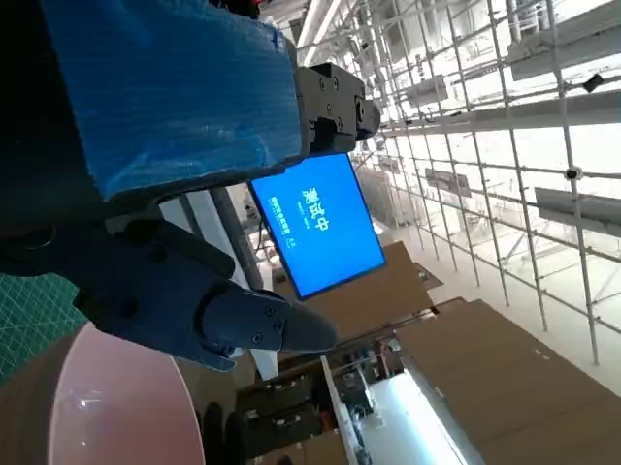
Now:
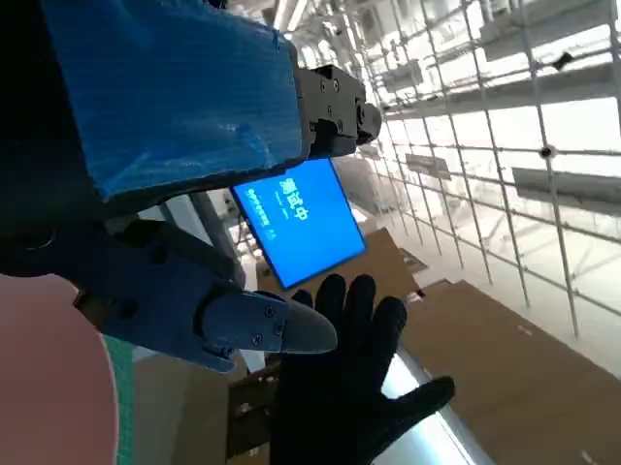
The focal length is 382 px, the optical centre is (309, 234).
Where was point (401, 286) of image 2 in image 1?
[416, 302]
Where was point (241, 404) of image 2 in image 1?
[246, 411]
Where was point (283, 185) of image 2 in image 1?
[306, 195]
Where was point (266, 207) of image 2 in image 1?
[287, 216]
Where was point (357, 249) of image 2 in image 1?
[377, 262]
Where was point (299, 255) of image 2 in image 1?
[318, 265]
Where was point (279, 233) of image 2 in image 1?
[300, 242]
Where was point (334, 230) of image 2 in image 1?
[354, 242]
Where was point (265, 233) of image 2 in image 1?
[285, 242]
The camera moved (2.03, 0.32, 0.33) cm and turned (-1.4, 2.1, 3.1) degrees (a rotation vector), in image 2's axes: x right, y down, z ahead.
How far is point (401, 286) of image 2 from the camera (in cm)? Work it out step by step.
Same point in image 1: (416, 302)
Lens distortion: small
Corrected for the turn = (416, 302) rotated by (1.4, -2.1, -3.1) degrees = (404, 286)
Parallax in x = 404 − 401 = 3 px, too small to triangulate
Depth ≈ 355.7 cm
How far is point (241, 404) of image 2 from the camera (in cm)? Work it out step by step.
Same point in image 1: (246, 411)
Lens distortion: small
Corrected for the turn = (246, 411) rotated by (1.4, -2.1, -3.1) degrees = (242, 404)
Parallax in x = 242 − 241 = 1 px, too small to triangulate
Depth ≈ 297.2 cm
